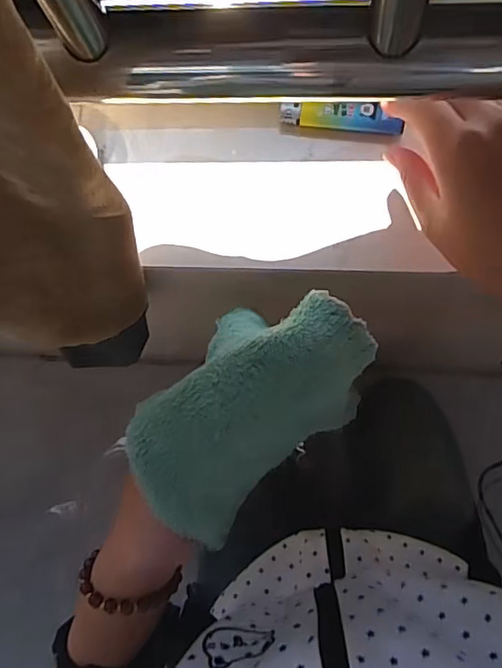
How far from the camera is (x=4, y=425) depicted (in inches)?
36.85

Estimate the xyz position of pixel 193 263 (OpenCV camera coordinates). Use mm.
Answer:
(-38, -46, 352)

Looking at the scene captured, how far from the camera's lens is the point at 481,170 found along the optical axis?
24.8cm

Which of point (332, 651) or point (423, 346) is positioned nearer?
point (332, 651)

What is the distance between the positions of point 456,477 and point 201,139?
1.696 feet

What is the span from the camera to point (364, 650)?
28.5cm

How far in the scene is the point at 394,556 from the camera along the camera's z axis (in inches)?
20.60

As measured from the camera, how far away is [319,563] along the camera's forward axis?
0.504 meters

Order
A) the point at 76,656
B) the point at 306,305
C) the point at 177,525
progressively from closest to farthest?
1. the point at 177,525
2. the point at 306,305
3. the point at 76,656

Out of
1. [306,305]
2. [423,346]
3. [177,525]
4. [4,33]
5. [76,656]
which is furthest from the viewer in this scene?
[423,346]

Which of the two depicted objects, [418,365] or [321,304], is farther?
[418,365]

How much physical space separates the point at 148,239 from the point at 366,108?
0.542 feet

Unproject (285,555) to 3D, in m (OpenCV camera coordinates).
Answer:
(0.035, 0.224, 0.541)

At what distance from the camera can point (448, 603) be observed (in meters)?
0.331

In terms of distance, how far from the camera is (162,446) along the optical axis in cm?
26.7

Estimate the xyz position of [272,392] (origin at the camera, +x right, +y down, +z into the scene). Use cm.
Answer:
(1.1, 3.1, 28.2)

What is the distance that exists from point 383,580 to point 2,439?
769 mm

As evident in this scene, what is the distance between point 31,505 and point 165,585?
69.9 centimetres

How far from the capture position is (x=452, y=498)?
634 millimetres

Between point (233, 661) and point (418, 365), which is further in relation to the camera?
point (418, 365)

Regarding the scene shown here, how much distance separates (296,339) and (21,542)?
0.833 metres

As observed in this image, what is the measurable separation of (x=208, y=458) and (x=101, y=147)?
0.764ft

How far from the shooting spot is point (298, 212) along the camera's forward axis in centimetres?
36.8
